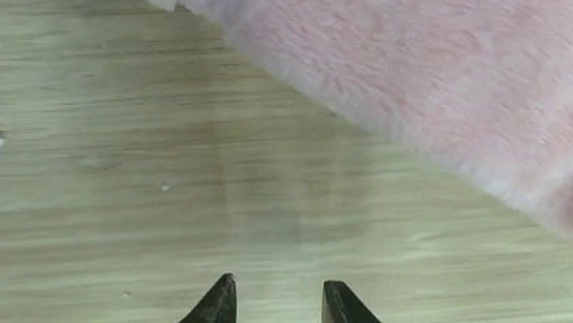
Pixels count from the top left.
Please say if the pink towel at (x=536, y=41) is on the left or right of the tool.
right

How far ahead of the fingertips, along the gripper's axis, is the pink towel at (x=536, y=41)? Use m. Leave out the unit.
0.019

